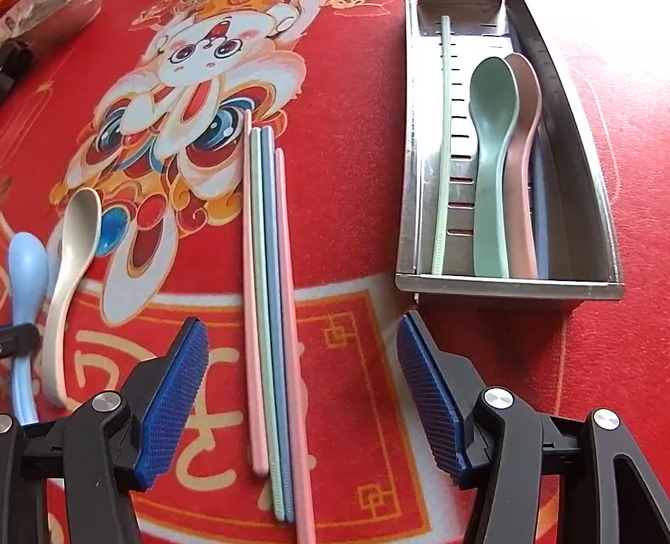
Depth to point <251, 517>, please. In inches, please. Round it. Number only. 6
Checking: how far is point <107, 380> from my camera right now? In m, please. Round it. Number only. 0.19
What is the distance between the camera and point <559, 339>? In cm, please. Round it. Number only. 16
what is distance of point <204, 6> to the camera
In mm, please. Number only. 341
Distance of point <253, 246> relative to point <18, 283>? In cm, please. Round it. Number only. 17
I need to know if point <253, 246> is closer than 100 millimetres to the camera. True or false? false
